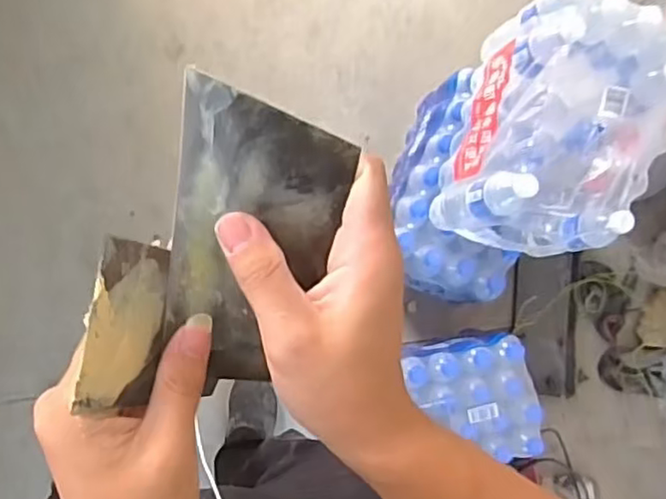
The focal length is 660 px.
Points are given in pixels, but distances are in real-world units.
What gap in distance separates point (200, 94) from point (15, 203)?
1.18 metres

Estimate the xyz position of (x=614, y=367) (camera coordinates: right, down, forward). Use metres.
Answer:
(0.586, 0.262, 1.446)

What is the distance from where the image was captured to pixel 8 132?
1282mm

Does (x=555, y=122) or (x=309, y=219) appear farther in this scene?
(x=555, y=122)

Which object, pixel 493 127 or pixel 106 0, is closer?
pixel 493 127

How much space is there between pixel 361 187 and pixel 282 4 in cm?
122.0

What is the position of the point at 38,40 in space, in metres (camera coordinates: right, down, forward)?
(-0.572, -0.392, 1.301)

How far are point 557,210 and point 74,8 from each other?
3.176 feet

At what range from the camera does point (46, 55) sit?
4.266ft

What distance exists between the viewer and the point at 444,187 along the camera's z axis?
118.2 cm

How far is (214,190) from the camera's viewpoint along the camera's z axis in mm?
291

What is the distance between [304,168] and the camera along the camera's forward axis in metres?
0.29

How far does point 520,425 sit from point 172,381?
3.473 feet

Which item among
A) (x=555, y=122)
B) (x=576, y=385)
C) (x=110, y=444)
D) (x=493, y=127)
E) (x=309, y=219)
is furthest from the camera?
(x=576, y=385)

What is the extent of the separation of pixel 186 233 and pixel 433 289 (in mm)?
1101

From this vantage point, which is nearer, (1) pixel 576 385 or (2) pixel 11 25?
(2) pixel 11 25

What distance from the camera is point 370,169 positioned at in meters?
0.29

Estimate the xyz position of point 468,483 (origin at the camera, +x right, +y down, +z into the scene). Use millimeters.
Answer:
(64, 114, 312)

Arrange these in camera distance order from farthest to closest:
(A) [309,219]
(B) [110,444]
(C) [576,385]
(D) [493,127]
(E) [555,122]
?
1. (C) [576,385]
2. (E) [555,122]
3. (D) [493,127]
4. (A) [309,219]
5. (B) [110,444]

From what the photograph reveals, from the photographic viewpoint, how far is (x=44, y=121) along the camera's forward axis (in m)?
1.30

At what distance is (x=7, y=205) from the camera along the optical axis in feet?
4.24

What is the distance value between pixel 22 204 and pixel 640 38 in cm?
111.4

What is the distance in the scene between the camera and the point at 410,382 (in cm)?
116.9
